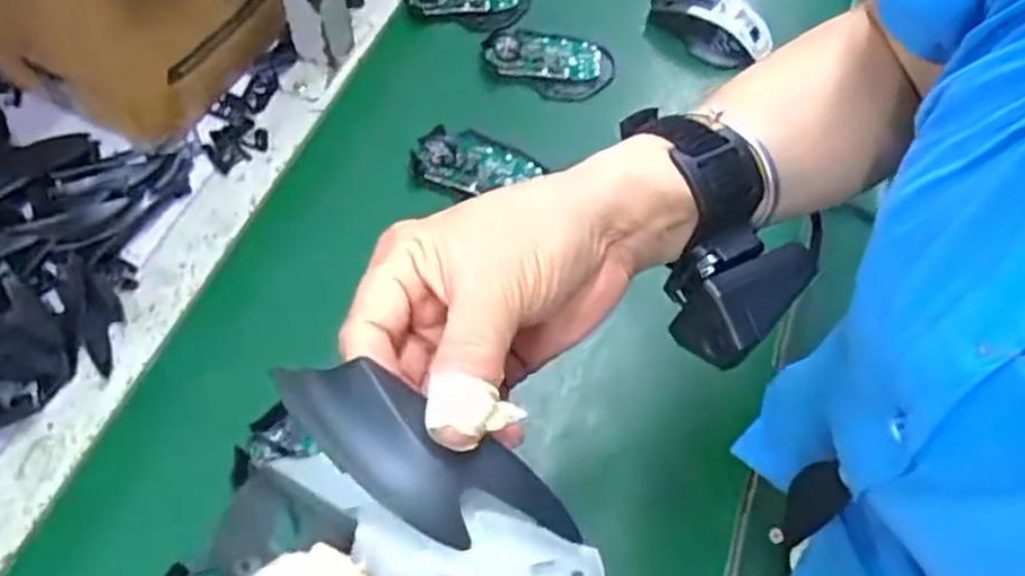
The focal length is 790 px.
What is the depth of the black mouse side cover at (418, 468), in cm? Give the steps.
Endpoints: (302, 369), (577, 544)
Physical span ≈ 9.6 cm
Span in the image = sqrt((577 - 302)^2 + (544 - 369)^2) = 326 px
Depth = focal length * physical span / span in the image = 790 * 9.6 / 326 = 23.3 cm
